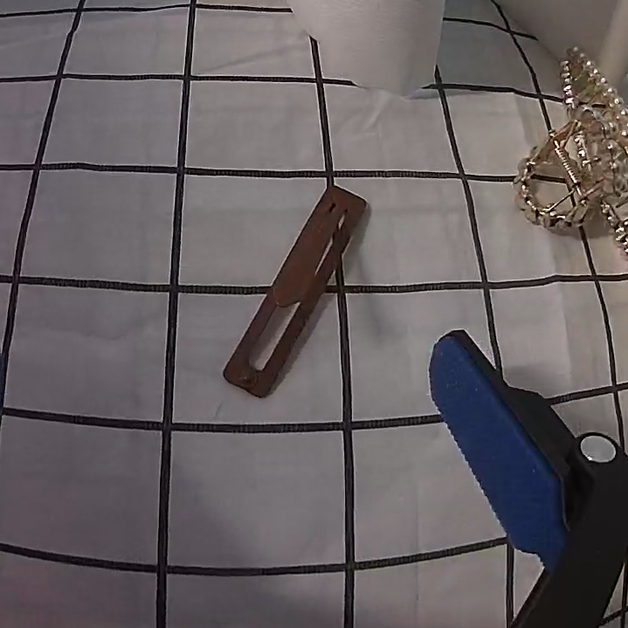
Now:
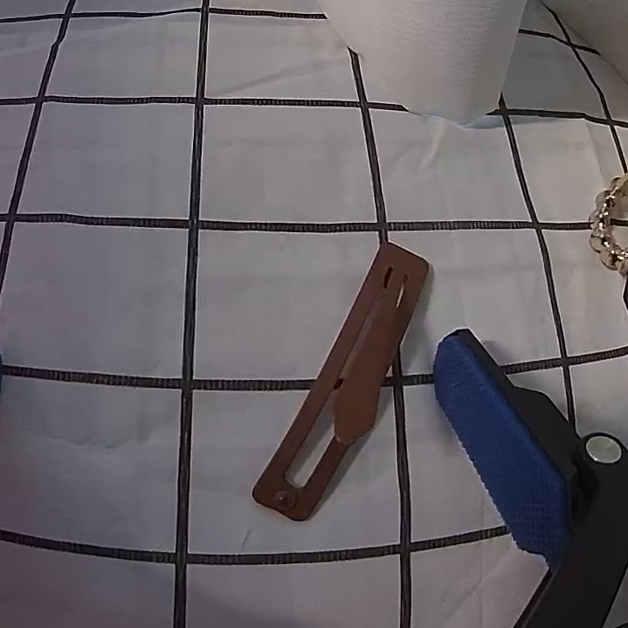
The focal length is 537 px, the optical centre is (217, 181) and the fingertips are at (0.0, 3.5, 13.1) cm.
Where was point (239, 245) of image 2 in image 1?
[215, 186]
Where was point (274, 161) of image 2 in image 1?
[245, 124]
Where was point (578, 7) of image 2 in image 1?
[516, 0]
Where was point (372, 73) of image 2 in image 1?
[326, 55]
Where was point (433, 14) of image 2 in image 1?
[368, 8]
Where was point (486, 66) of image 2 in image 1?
[416, 49]
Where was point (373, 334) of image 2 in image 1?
[317, 254]
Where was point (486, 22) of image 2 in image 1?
[410, 14]
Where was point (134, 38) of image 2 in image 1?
[134, 29]
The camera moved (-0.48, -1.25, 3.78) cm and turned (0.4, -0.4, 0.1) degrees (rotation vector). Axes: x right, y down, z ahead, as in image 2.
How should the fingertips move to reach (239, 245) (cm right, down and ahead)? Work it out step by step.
In image 1: (215, 186)
Lens distortion: small
Without the rotation = (215, 186) rotated by (-0.4, 0.4, -0.1) degrees = (219, 190)
Parallax in y = 190 − 245 = -55 px
Pixels from centre = 190 − 181 = 9 px
Depth = (focal length × move down − pixels from centre × move ahead) ÷ parallax = (537 × (-1.25) − 9 × 3.78) ÷ (-55) = (-671.25 − 34.02) ÷ (-55) = -705.27 ÷ (-55) = 12.8 cm
Right of the camera = (x − centre x) × depth ÷ focal length = (239 − 217) × 12.8 ÷ 537 = 0.5 cm
Down from the camera = (y − centre y) × depth ÷ focal length = (245 − 181) × 12.8 ÷ 537 = 1.5 cm
From the fingertips = (right, down, depth) − fingertips = (0.5, 1.5, 12.8) − (0.0, 3.5, 13.1) = (0.5, -2.0, -0.3) cm
Is that point where the fingertips would close? no
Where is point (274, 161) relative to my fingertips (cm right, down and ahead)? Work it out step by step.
In image 1: (245, 124)
Lens distortion: small
Without the rotation = (245, 124) rotated by (-0.4, 0.4, -0.1) degrees = (249, 128)
Parallax in y = 128 − 161 = -33 px
Pixels from centre = 128 − 181 = -53 px
Depth = (focal length × move down − pixels from centre × move ahead) ÷ parallax = (537 × (-1.25) − (-53) × 3.78) ÷ (-33) = (-671.25 − (-200.34)) ÷ (-33) = -470.91 ÷ (-33) = 14.3 cm
Right of the camera = (x − centre x) × depth ÷ focal length = (274 − 217) × 14.3 ÷ 537 = 1.5 cm
Down from the camera = (y − centre y) × depth ÷ focal length = (161 − 181) × 14.3 ÷ 537 = -0.5 cm
From the fingertips = (right, down, depth) − fingertips = (1.5, -0.5, 14.3) − (0.0, 3.5, 13.1) = (1.5, -4.0, 1.2) cm
Is that point where the fingertips would close? no
